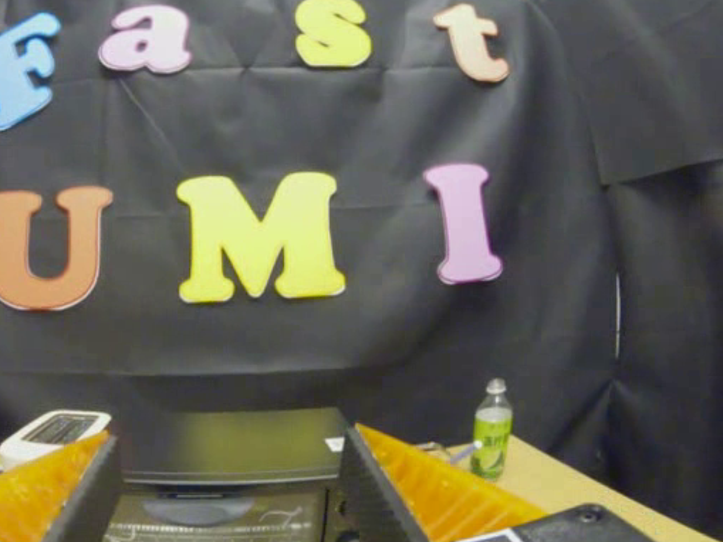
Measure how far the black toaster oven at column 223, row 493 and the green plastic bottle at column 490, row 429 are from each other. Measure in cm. Roughly 46.0 centimeters.
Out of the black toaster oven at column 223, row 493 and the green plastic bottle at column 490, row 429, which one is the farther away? The green plastic bottle.
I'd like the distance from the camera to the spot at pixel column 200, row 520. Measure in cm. Roughly 41.0 centimeters.
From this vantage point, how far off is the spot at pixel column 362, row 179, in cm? Roughly 108.2 centimeters.
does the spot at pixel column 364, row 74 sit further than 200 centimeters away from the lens No.
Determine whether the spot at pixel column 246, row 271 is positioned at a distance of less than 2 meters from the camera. Yes.
